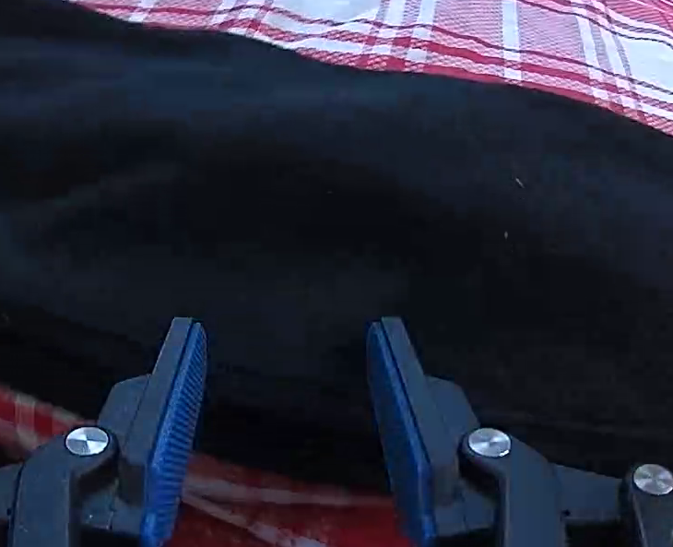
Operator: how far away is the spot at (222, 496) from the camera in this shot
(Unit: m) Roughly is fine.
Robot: Somewhere near 0.14 meters.
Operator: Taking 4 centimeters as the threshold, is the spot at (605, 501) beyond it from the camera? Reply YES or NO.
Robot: YES
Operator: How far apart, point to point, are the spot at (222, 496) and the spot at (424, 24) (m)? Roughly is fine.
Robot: Roughly 0.19 meters.
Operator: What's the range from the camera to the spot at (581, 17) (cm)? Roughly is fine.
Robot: I'd say 25 centimeters.
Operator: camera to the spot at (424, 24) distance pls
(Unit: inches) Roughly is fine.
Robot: 9 inches or so.
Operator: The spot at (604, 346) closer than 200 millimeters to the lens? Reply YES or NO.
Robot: YES
